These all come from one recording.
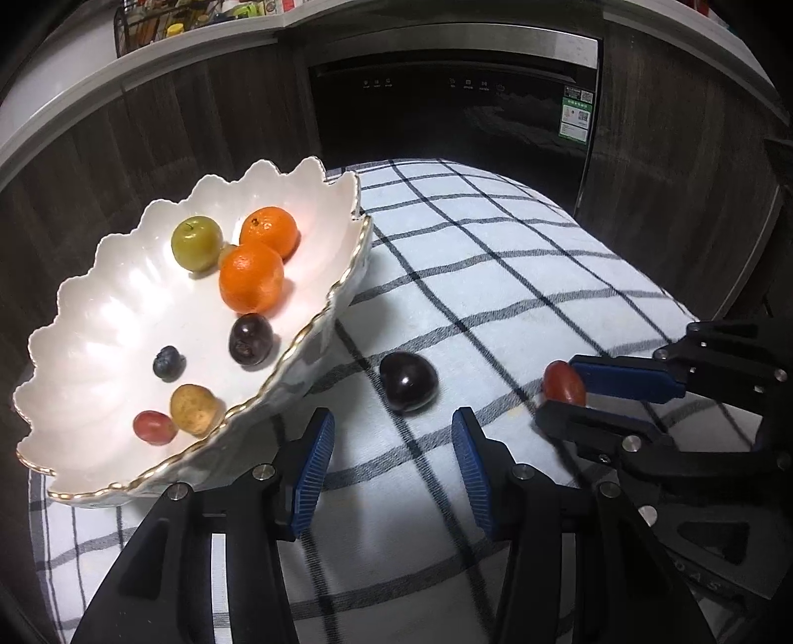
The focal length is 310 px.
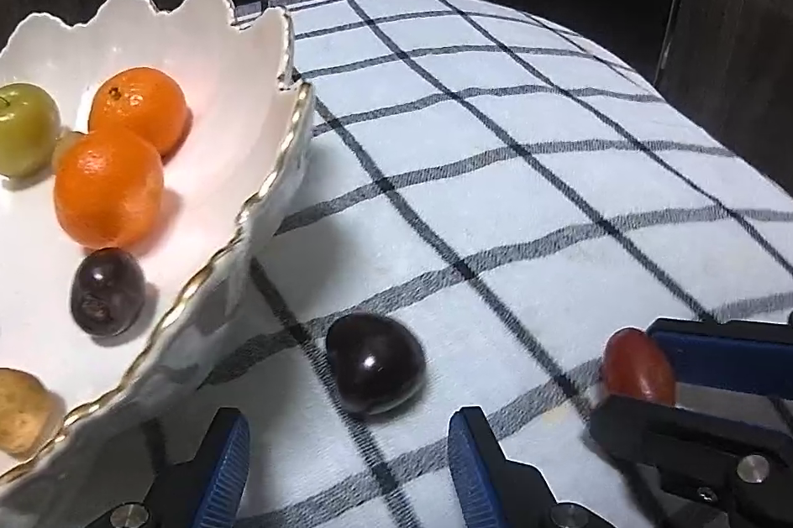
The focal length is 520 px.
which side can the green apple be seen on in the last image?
left
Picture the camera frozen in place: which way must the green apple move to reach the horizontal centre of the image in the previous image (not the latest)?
right
